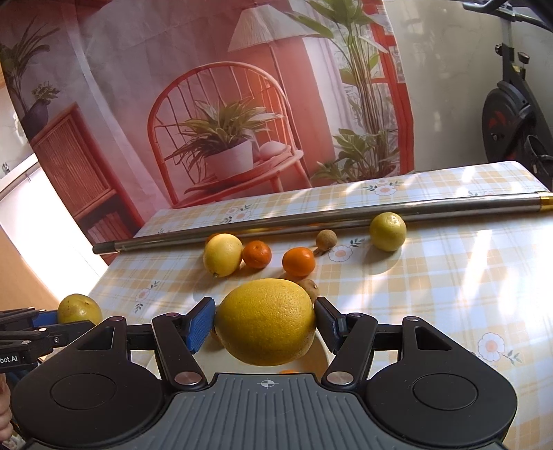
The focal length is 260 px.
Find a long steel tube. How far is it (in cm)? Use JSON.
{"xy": [362, 219], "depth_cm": 33.0}
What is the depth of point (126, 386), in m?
0.049
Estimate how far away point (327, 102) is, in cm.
70.0
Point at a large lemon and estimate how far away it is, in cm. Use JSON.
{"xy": [265, 319], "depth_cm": 11.0}
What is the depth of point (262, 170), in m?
0.747
